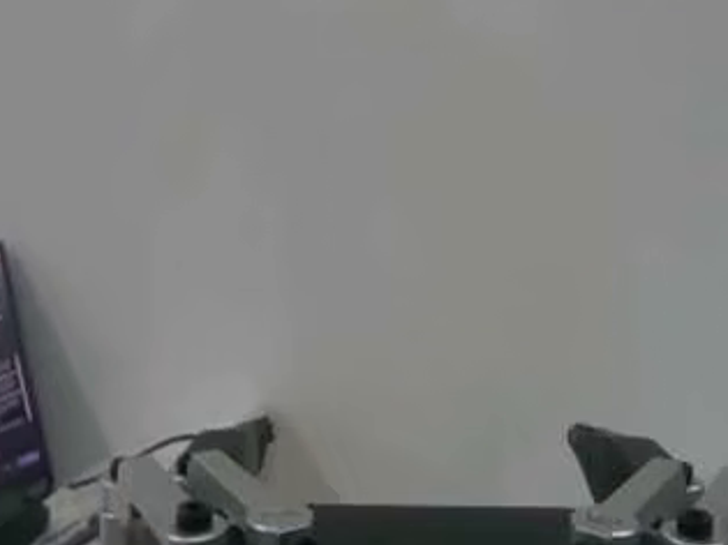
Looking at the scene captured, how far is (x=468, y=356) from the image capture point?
637 millimetres

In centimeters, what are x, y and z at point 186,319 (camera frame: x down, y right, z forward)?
(4.2, -15.9, 69.3)

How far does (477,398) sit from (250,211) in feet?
0.823

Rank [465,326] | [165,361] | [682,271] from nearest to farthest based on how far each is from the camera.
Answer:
[682,271], [465,326], [165,361]

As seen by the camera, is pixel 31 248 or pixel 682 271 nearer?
pixel 682 271

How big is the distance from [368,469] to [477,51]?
0.365 m

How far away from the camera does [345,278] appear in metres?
0.653

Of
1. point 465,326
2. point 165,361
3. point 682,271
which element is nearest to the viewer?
point 682,271

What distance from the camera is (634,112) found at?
0.582 meters

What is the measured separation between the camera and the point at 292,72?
25.24 inches

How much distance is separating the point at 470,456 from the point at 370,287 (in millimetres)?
166

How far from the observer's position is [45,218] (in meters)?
0.713

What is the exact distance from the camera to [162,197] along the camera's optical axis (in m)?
0.682

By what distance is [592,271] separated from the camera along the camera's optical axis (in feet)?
1.984

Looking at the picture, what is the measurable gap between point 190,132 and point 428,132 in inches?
8.26

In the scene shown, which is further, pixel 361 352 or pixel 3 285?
pixel 3 285

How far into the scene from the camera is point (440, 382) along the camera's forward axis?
64.6cm

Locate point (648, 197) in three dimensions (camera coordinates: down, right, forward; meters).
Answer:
(-0.059, 0.223, 0.588)

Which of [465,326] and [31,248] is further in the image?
[31,248]

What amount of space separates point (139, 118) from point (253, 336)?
216mm

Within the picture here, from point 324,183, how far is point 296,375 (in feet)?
0.556

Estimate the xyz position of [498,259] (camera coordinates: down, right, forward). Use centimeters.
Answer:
(-1.1, 11.0, 62.1)

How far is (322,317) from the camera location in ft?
2.173
